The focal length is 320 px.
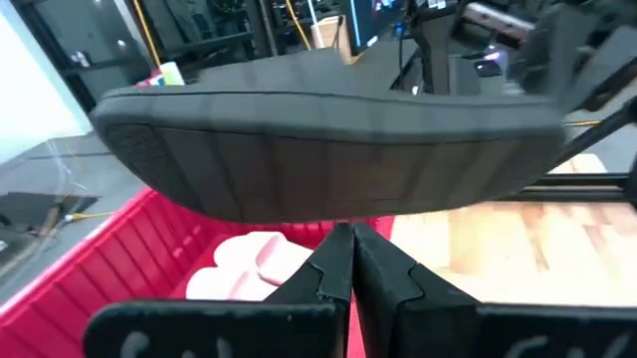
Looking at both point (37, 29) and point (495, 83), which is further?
point (37, 29)

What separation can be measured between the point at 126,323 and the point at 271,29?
1264 mm

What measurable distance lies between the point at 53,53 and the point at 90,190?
2950 millimetres

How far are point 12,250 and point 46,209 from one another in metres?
0.654

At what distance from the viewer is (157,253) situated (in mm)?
595

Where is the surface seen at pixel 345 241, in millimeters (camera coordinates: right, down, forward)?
(7, 16, 89)

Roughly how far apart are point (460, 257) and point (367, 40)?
2.092 feet

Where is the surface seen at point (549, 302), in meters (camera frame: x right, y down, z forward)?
(0.356, 0.188, 0.496)

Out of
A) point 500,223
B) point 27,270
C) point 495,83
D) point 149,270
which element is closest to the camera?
point 149,270

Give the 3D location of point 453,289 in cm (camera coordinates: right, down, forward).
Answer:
(2.6, 2.1, 6.2)

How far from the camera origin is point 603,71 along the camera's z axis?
0.206 metres

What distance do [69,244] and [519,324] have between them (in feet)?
10.632

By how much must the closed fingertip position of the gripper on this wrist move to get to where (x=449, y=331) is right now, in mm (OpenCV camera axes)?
(6, 0, -68)

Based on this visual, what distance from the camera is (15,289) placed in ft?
7.215

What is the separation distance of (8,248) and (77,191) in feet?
2.779

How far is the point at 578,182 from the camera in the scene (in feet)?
2.221

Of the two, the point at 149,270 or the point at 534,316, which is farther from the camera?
the point at 149,270

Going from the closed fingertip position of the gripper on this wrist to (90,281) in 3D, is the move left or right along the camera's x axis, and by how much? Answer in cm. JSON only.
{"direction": "left", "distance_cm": 35.5}

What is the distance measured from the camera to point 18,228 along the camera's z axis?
9.275 feet

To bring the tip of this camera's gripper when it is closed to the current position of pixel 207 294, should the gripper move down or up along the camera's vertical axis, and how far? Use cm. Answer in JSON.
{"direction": "down", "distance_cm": 18.0}

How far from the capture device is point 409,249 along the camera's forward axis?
64.5 cm

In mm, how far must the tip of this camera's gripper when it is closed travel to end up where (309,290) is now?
50

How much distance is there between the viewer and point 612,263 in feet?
1.738

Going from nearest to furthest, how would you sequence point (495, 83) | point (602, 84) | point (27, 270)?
point (602, 84) → point (495, 83) → point (27, 270)

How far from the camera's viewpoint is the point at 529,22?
24.7cm

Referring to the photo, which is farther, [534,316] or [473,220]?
[473,220]

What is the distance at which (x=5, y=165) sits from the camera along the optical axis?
14.102 feet
